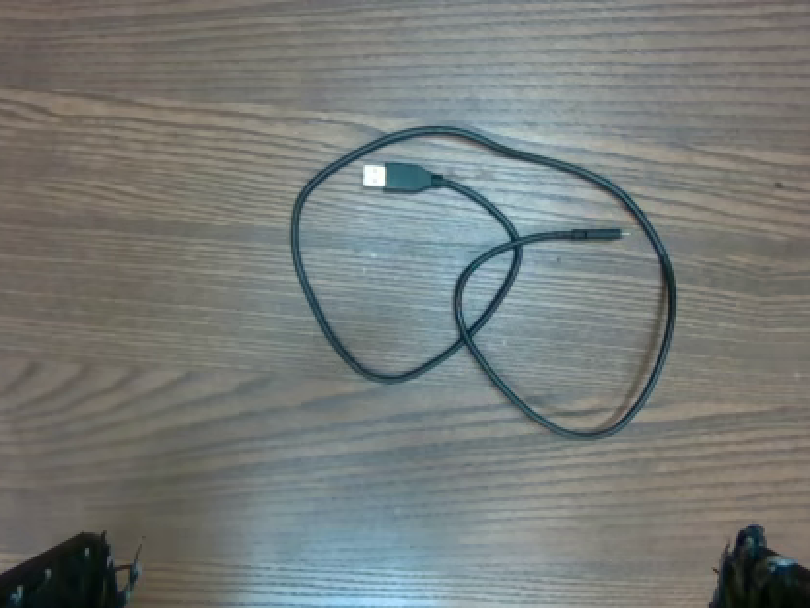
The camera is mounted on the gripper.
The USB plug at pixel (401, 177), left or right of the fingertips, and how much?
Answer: 0.6in to the left
